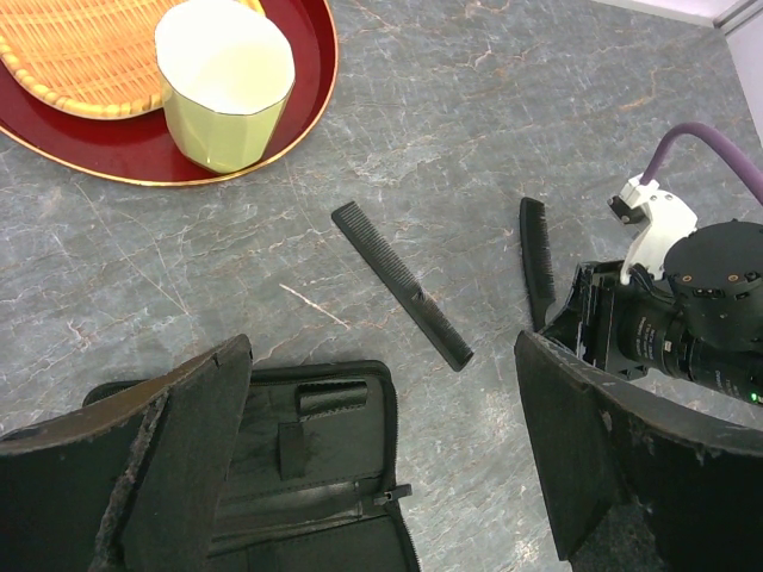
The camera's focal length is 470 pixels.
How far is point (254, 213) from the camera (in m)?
0.392
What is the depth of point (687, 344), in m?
0.314
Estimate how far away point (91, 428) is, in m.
0.077
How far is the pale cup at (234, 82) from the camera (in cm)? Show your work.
Physical span ~ 8.2 cm
Endpoints: (162, 92), (294, 75)
Span in pixels = sqrt((294 - 162)**2 + (92 - 75)**2) = 133 px
Depth = focal length * physical span / span in pixels = 470 * 8.2 / 133 = 29.0 cm
